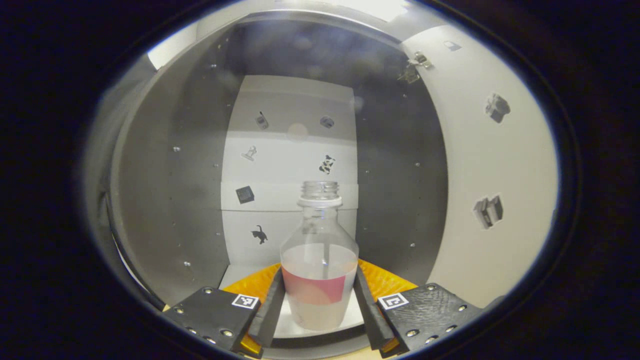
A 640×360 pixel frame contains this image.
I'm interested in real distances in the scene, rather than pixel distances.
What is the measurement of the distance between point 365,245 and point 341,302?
1.039 ft

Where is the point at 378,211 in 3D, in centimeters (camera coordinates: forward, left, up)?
(35.4, -14.0, -7.8)

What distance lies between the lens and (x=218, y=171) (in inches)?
12.42

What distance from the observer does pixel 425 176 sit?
0.231m

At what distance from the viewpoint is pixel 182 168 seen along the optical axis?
161 mm

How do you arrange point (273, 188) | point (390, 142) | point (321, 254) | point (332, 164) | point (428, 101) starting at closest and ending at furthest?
point (321, 254) → point (428, 101) → point (390, 142) → point (273, 188) → point (332, 164)

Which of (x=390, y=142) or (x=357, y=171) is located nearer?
(x=390, y=142)

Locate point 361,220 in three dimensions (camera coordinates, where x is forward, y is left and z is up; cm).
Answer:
(41.7, -11.6, -11.9)

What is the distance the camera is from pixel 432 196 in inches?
8.38

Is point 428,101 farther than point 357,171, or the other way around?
point 357,171

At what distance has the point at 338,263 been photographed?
3.78 inches

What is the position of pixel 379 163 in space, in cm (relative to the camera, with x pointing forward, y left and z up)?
(35.8, -14.3, 5.2)

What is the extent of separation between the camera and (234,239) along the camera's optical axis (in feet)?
1.081

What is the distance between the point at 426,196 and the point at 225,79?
483 millimetres

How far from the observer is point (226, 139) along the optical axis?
13.56 inches

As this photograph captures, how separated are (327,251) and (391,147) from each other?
299 mm

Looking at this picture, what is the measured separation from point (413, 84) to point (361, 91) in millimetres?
232

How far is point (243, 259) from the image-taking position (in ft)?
1.089

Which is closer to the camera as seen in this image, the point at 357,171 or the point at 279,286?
the point at 279,286

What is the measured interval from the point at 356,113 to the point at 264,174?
352 millimetres

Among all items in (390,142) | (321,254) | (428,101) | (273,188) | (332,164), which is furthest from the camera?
(332,164)

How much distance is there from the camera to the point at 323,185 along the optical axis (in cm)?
11.0

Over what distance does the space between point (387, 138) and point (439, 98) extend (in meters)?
0.168
